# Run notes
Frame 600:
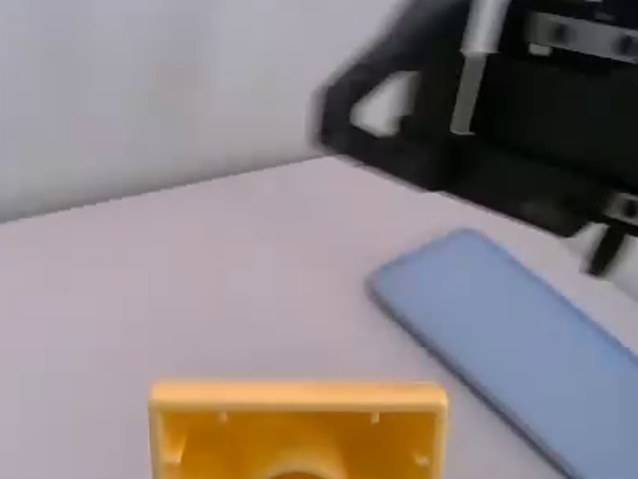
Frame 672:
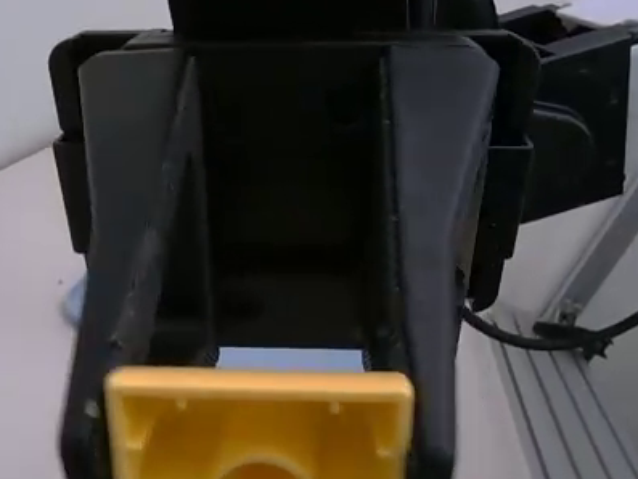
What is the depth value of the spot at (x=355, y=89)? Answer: approximately 4.9 inches
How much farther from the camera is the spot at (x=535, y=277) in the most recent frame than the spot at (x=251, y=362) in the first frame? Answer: 19.3 inches
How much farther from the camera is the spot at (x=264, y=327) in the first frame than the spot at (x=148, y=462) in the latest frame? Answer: 17.7 inches
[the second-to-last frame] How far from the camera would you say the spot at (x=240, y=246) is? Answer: approximately 22.8 inches
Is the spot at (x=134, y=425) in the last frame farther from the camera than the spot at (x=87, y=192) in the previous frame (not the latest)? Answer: nope
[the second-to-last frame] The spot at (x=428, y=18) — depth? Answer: approximately 7.0 inches
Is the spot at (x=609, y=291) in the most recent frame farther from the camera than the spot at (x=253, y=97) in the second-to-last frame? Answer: yep
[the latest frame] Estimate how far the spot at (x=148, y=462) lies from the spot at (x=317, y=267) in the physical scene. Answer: approximately 3.2 inches
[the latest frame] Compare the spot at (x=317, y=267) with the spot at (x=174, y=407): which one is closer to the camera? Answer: the spot at (x=174, y=407)
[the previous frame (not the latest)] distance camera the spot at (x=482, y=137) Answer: approximately 8.6 inches
